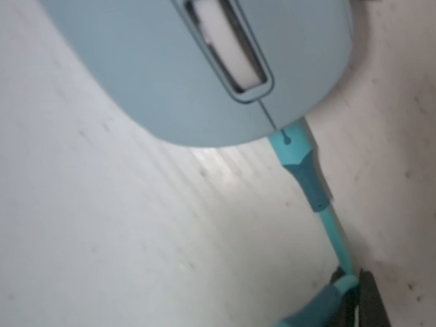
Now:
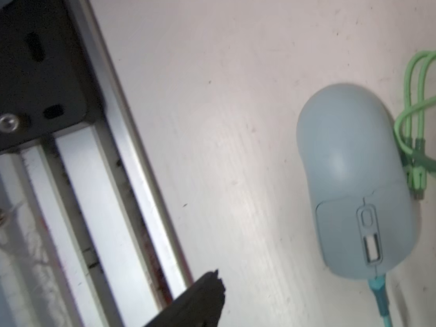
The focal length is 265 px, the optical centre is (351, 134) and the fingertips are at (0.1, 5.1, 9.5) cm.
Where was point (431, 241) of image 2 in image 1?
[410, 86]
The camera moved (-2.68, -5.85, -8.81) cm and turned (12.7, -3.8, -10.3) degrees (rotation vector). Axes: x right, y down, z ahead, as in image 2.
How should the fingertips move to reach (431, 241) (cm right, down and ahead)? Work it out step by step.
In image 1: (410, 86)
Lens distortion: small, but non-square pixels can throw off triangulation
Depth ≈ 17.8 cm
Right of the camera ≈ 5.3 cm
Down from the camera ≈ 6.7 cm
Offset = (right, down, depth) − fingertips = (5.3, 6.7, 17.8) − (0.1, 5.1, 9.5) = (5.2, 1.6, 8.3) cm
Between the fingers? no
